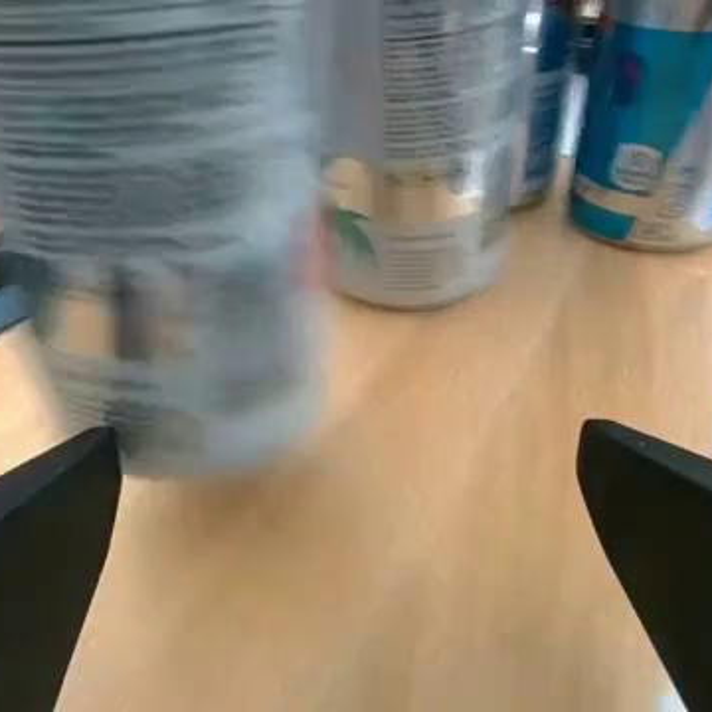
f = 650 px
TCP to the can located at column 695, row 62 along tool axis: 7.4 cm
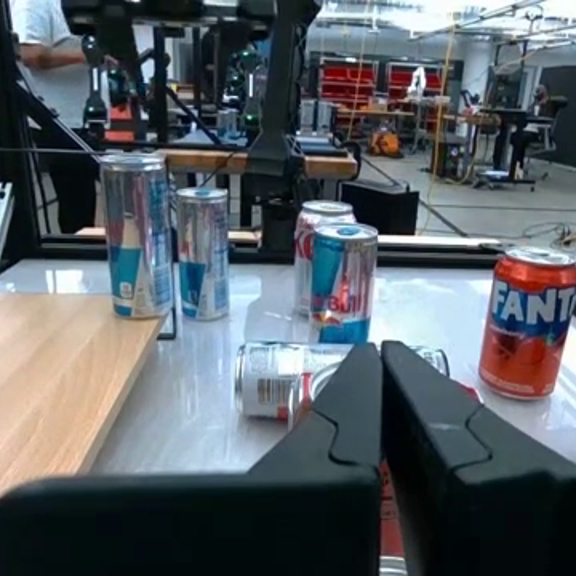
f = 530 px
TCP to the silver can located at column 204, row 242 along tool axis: 41.8 cm
